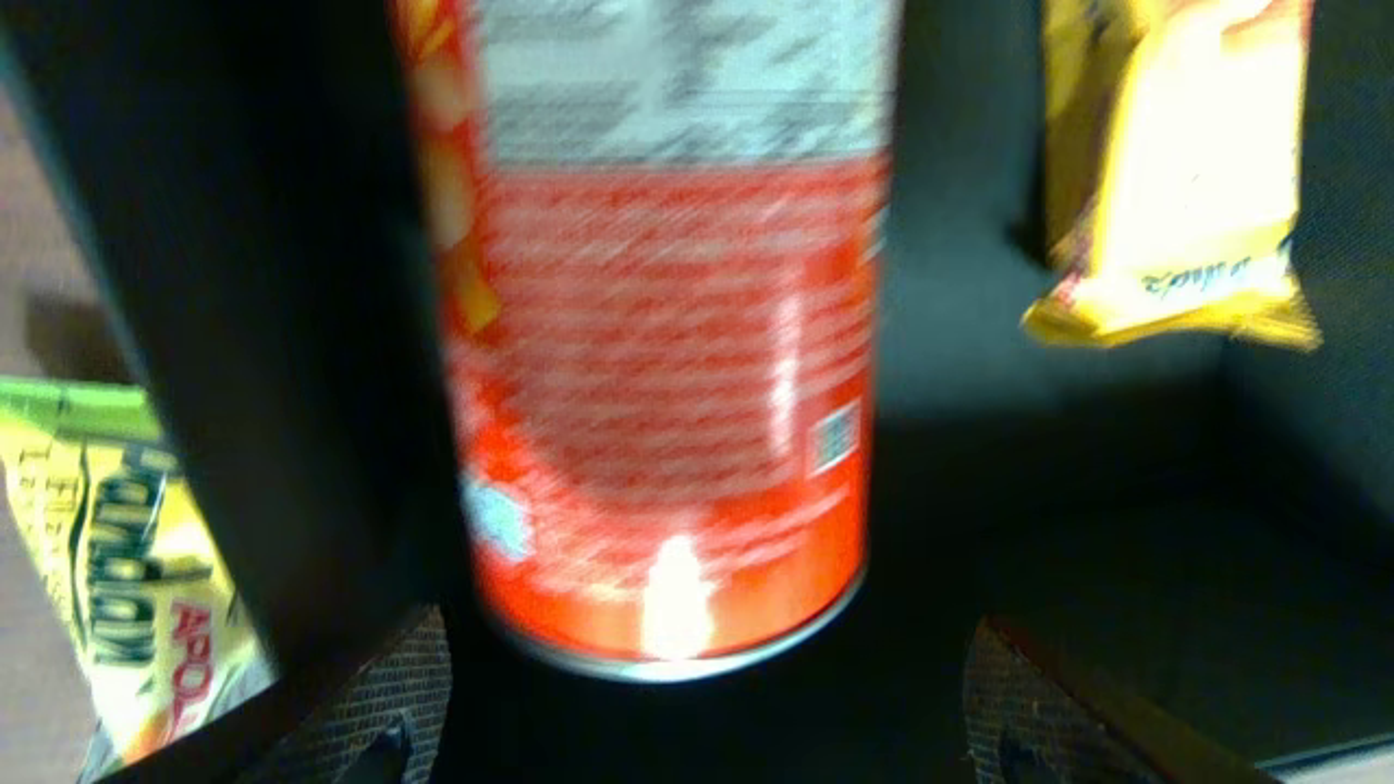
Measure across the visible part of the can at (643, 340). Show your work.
Actual size: about 5.6 cm
Opposite edges: (445, 340), (872, 340)
Apparent size = 872 - 445 = 427 px
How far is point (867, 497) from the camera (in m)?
0.175
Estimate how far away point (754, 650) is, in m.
0.098
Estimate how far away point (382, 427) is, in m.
0.137
